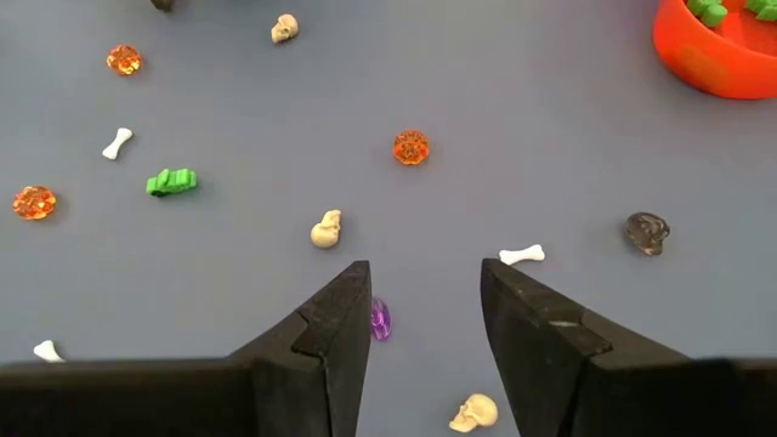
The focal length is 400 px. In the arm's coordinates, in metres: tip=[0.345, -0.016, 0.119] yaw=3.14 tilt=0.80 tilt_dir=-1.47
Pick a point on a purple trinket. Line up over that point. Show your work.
Purple trinket: pixel (384, 329)
Spot straight below the gripper: (429, 341)
Error right in the image ≈ -0.025 m
Error up in the image ≈ 0.007 m
Image right, in the arm's axes = (cos(yaw), sin(yaw)) = (cos(3.14), sin(3.14)) = (-1.000, 0.002)
Image up, in the arm's axes = (-sin(yaw), cos(yaw)) = (-0.002, -1.000)
Move = error right * image right + error up * image up = -0.025 * (-1.000, 0.002) + 0.007 * (-0.002, -1.000) = (0.025, -0.007) m
New position = tip + move = (0.345, -0.016) + (0.025, -0.007) = (0.370, -0.023) m
Length of the move = sqrt(0.025^2 + (-0.007)^2) = 0.026 m
Lined up before the move (within 0.02 m)? 0.026 >= 0.02, so no
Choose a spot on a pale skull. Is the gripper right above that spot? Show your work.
Pale skull: pixel (478, 413)
Spot straight below the gripper: (429, 341)
Error right in the image ≈ 0.023 m
Error up in the image ≈ -0.036 m
Image right, in the arm's axes = (cos(yaw), sin(yaw)) = (cos(3.14), sin(3.14)) = (-1.000, 0.002)
Image up, in the arm's axes = (-sin(yaw), cos(yaw)) = (-0.002, -1.000)
Move = error right * image right + error up * image up = 0.023 * (-1.000, 0.002) + (-0.036) * (-0.002, -1.000) = (-0.023, 0.036) m
New position = tip + move = (0.345, -0.016) + (-0.023, 0.036) = (0.322, 0.020) m
Length of the move = sqrt((-0.023)^2 + 0.036^2) = 0.043 m
Lined up (within 0.02 m)? 0.043 >= 0.02, so no
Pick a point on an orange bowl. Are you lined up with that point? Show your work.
Orange bowl: pixel (721, 58)
Spot straight below the gripper: (429, 341)
Error right in the image ≈ 0.178 m
Error up in the image ≈ 0.150 m
Image right, in the arm's axes = (cos(yaw), sin(yaw)) = (cos(3.14), sin(3.14)) = (-1.000, 0.002)
Image up, in the arm's axes = (-sin(yaw), cos(yaw)) = (-0.002, -1.000)
Move = error right * image right + error up * image up = 0.178 * (-1.000, 0.002) + 0.150 * (-0.002, -1.000) = (-0.178, -0.150) m
New position = tip + move = (0.345, -0.016) + (-0.178, -0.150) = (0.167, -0.166) m
Length of the move = sqrt((-0.178)^2 + (-0.150)^2) = 0.233 m
Lined up (within 0.02 m)? 0.233 >= 0.02, so no
